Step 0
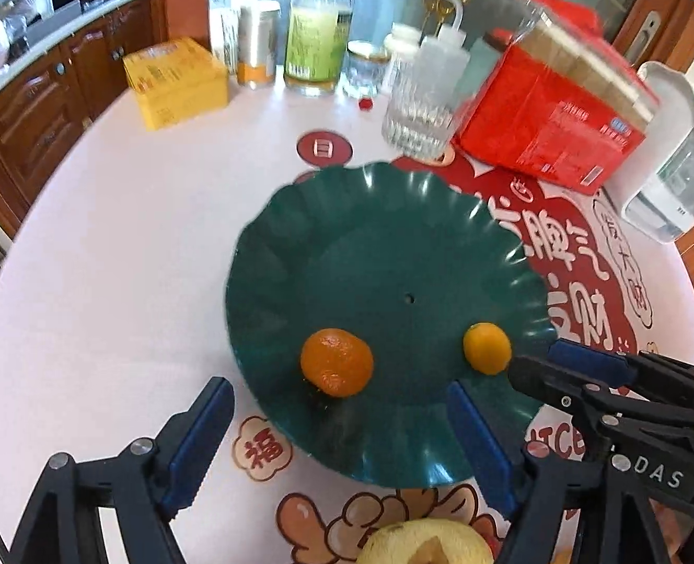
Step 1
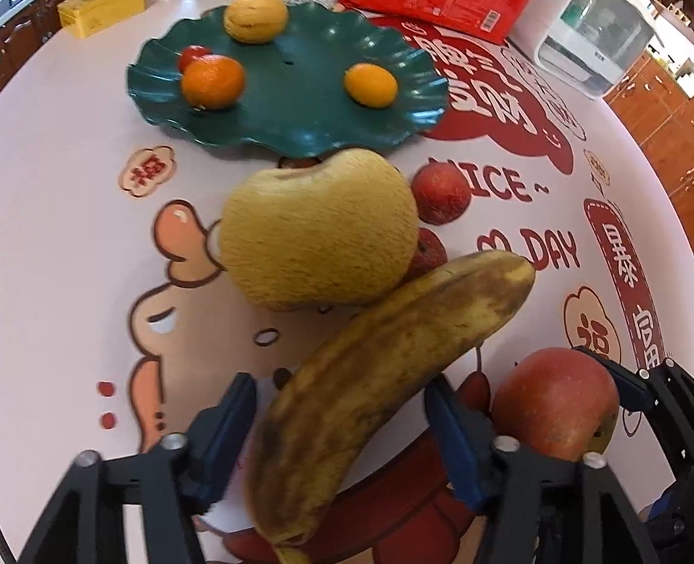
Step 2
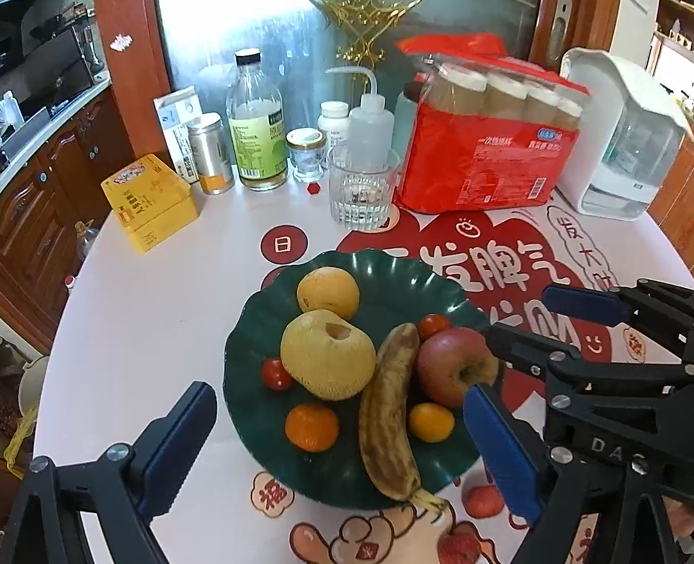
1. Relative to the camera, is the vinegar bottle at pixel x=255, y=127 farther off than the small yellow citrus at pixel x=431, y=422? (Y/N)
Y
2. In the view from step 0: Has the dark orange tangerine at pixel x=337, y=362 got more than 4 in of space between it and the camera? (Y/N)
Y
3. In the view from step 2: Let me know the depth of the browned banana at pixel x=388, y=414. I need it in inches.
8.5 in
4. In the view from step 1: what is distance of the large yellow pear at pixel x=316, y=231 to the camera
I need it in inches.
3.6 in
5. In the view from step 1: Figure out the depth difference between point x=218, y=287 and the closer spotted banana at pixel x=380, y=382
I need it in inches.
1.7 in
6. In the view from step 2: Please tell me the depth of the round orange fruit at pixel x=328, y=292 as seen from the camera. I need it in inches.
10.6 in
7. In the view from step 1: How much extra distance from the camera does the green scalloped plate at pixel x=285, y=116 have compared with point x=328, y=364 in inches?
3.2 in
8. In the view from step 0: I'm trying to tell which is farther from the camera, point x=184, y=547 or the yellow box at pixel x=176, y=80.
the yellow box at pixel x=176, y=80
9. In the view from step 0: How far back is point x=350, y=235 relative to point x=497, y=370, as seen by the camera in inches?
1.8 in
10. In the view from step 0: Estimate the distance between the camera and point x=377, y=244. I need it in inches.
9.5 in
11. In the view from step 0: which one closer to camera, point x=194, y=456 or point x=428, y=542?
point x=194, y=456
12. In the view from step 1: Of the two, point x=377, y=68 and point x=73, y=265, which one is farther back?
point x=377, y=68
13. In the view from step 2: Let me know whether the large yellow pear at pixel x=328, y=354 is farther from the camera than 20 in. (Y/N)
N
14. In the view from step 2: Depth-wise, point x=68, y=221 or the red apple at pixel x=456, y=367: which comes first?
the red apple at pixel x=456, y=367
